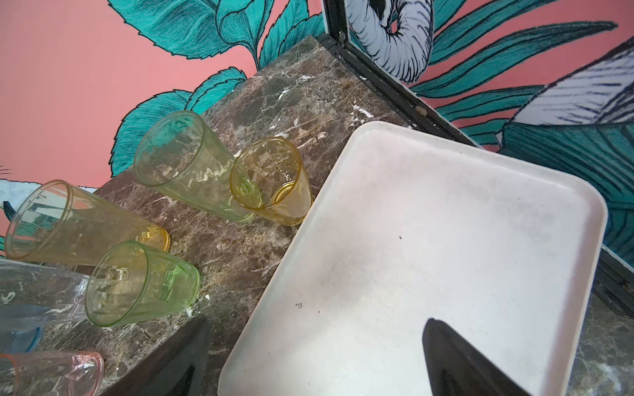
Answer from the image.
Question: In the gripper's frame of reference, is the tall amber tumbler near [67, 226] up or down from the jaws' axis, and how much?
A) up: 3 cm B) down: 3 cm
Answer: B

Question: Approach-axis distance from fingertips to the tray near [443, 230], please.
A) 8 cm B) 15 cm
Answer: B

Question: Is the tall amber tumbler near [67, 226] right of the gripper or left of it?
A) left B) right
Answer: A

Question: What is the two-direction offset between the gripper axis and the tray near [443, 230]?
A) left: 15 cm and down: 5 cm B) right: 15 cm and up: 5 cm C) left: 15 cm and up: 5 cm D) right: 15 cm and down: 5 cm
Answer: D

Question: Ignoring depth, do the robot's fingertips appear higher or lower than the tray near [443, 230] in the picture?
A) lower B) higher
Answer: A

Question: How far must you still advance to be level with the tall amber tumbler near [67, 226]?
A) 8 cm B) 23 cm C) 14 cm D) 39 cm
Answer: C

